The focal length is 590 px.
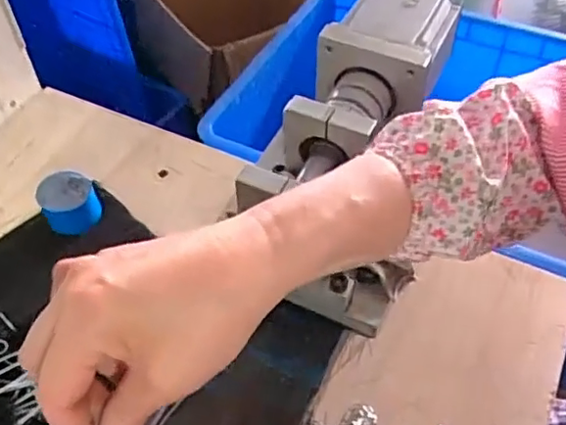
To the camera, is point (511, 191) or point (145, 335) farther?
point (511, 191)

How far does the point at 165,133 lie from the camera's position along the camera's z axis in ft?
2.08

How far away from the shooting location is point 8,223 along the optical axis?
55.9cm

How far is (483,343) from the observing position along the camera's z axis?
0.48m

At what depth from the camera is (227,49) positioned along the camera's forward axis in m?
1.22

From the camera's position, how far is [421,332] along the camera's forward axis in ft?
1.60

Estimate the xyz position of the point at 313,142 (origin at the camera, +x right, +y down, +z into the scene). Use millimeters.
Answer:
(21, -48, 404)

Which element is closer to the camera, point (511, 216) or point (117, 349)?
point (117, 349)

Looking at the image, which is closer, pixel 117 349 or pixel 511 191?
pixel 117 349

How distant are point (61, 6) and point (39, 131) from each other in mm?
681

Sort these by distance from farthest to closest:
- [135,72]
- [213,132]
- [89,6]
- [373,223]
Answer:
[135,72], [89,6], [213,132], [373,223]

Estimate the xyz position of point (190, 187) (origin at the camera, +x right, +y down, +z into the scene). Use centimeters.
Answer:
(-9.3, -2.5, 58.9)

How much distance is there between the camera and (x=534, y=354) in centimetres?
47.8

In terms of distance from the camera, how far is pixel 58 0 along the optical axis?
1.19 metres

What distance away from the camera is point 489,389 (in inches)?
18.18

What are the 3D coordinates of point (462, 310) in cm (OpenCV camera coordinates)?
(15.2, 8.3, 49.8)

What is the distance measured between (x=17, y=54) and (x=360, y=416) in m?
0.51

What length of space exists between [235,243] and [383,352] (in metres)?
0.27

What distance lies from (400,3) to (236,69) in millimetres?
771

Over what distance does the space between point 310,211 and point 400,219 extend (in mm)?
54

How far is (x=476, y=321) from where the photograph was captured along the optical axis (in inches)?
19.42

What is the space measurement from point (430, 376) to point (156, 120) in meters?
1.10

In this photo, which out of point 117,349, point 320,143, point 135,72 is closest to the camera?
point 117,349
